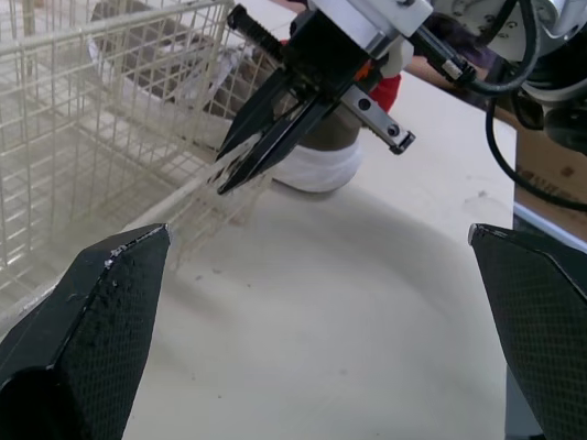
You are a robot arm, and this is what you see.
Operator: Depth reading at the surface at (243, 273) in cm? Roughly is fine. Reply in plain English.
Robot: Measured from the camera, the surface at (243, 273) is 27 centimetres away.
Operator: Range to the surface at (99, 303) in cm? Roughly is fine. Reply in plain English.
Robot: The camera is separated from the surface at (99, 303) by 7 centimetres.
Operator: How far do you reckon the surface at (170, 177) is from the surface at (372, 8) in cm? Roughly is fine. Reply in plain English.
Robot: Between the surface at (170, 177) and the surface at (372, 8), the distance is 17 centimetres.
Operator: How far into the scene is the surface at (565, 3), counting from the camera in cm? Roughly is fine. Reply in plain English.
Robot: Looking through the camera, the surface at (565, 3) is about 22 centimetres away.
